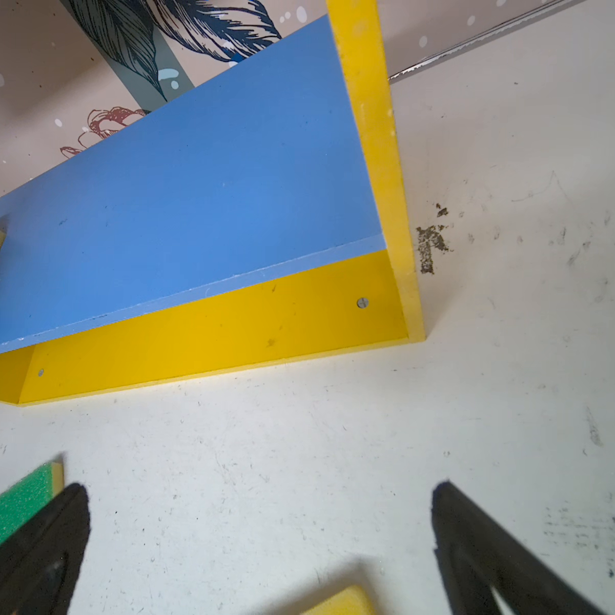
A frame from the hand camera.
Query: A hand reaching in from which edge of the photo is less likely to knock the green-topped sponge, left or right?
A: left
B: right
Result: B
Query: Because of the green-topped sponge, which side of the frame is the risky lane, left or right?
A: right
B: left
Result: B
